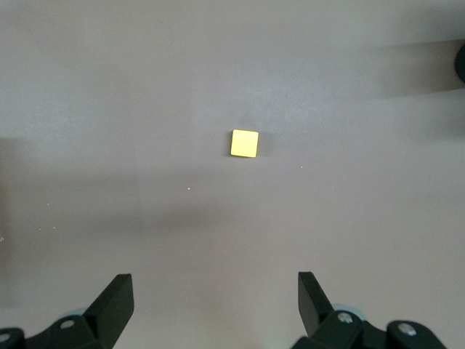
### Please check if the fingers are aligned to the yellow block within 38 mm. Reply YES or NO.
NO

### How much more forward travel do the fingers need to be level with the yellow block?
around 402 mm

